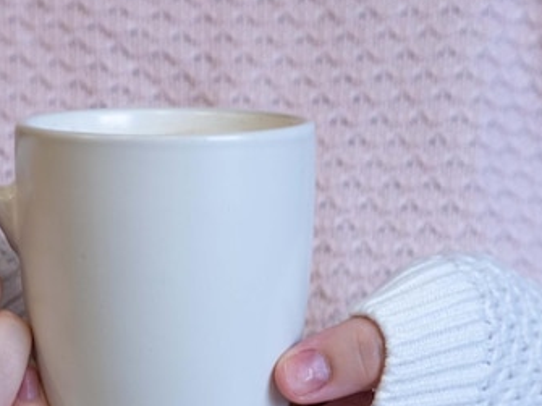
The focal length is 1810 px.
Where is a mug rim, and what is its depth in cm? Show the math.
Location: (162, 123)
Endpoints: (20, 123), (311, 123)
Apparent size = 311 - 20 = 291 px
Physical size ~ 8.8 cm
Distance = focal length * physical size / apparent size = 1810 * 8.8 / 291 = 54.7 cm
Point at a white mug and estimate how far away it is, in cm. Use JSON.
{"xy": [159, 283], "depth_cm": 48.4}
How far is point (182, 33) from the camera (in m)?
0.667
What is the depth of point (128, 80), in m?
0.668
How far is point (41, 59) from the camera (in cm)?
66.8
